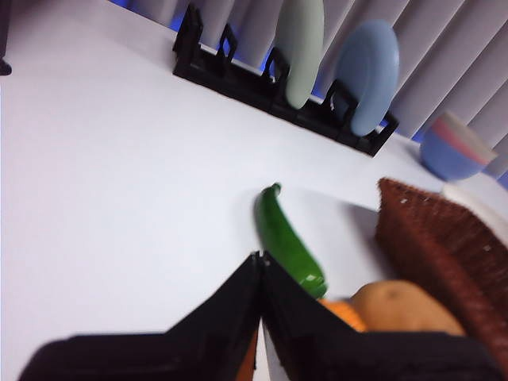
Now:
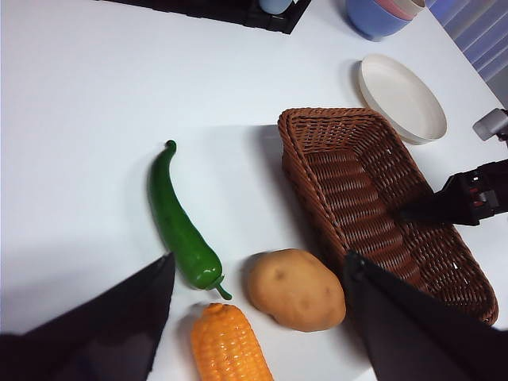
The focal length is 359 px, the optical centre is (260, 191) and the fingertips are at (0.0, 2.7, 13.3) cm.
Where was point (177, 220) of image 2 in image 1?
[285, 229]
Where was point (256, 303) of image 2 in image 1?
[365, 321]
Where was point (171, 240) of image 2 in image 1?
[277, 245]
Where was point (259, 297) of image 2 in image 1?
[369, 316]
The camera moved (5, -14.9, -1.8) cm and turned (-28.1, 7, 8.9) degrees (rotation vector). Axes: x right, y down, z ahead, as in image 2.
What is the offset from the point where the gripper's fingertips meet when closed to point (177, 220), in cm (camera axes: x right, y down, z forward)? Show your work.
In image 1: (285, 229)
Lens distortion: small
With the camera's turn undone = (285, 229) rotated by (28.1, -7, -8.9) degrees = (232, 45)
Disparity in y = 45 - 220 = -175 px
Pixels from centre = 45 - 191 = -146 px
Depth = (focal length × move down - pixels from centre × move ahead) / disparity = (359 × (-14.9) - (-146) × (-1.8)) / (-175) = (-5349.1 - 262.8) / (-175) = -5611.9 / (-175) = 32.1 cm
Right of the camera = (x - centre x) × depth / focal length = (177 - 260) × 32.1 / 359 = -7.4 cm
Down from the camera = (y - centre y) × depth / focal length = (220 - 191) × 32.1 / 359 = 2.6 cm
From the fingertips = (right, down, depth) - fingertips = (-7.4, 2.6, 32.1) - (0.0, 2.7, 13.3) = (-7.4, -0.1, 18.8) cm
Between the fingers? no
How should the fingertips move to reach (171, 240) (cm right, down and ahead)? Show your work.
In image 1: (277, 245)
Lens distortion: small
With the camera's turn undone = (277, 245) rotated by (28.1, -7, -8.9) degrees = (226, 64)
Disparity in y = 64 - 240 = -176 px
Pixels from centre = 64 - 191 = -127 px
Depth = (focal length × move down - pixels from centre × move ahead) / disparity = (359 × (-14.9) - (-127) × (-1.8)) / (-176) = (-5349.1 - 228.6) / (-176) = -5577.7 / (-176) = 31.7 cm
Right of the camera = (x - centre x) × depth / focal length = (171 - 260) × 31.7 / 359 = -7.9 cm
Down from the camera = (y - centre y) × depth / focal length = (240 - 191) × 31.7 / 359 = 4.3 cm
From the fingertips = (right, down, depth) - fingertips = (-7.9, 4.3, 31.7) - (0.0, 2.7, 13.3) = (-7.9, 1.6, 18.4) cm
Between the fingers? no
